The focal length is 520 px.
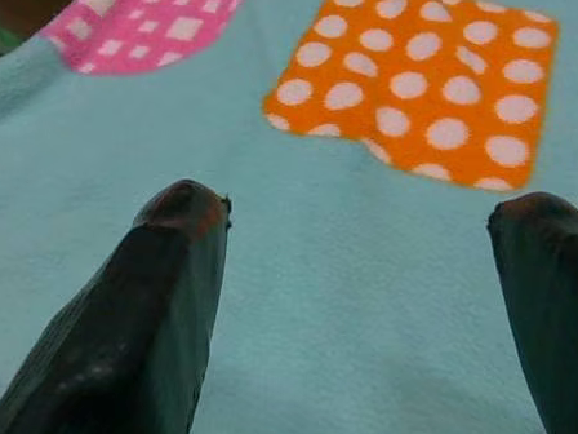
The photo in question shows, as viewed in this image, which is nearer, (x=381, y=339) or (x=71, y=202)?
(x=381, y=339)

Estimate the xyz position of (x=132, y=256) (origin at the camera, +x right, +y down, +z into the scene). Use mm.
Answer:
(-21, 5, 72)

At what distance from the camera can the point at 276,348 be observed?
0.19 m

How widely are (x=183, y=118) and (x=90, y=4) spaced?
113 mm

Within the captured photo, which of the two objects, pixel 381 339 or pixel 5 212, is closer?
pixel 381 339

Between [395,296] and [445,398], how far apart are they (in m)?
0.04

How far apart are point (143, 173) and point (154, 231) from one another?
0.556 feet

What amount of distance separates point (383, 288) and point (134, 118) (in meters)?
0.15

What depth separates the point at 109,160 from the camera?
24.6cm

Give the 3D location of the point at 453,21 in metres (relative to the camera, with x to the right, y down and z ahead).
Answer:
(0.091, -0.108, 0.281)

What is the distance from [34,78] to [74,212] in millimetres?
101

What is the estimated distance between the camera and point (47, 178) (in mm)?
243

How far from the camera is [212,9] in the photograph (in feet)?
1.01

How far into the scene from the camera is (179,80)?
0.28 m

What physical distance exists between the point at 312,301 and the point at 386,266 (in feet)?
0.10

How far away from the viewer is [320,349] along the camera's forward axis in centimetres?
18.4

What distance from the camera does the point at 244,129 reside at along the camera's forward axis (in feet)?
0.81

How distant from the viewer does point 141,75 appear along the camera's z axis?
28.2 cm

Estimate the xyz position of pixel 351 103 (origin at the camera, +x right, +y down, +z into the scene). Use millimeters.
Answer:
(30, -54, 251)

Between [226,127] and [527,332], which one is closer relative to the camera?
[527,332]

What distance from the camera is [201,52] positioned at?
286mm

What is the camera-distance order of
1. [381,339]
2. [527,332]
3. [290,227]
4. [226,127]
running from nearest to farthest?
1. [527,332]
2. [381,339]
3. [290,227]
4. [226,127]

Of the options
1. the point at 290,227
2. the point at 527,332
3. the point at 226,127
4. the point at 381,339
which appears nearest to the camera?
the point at 527,332
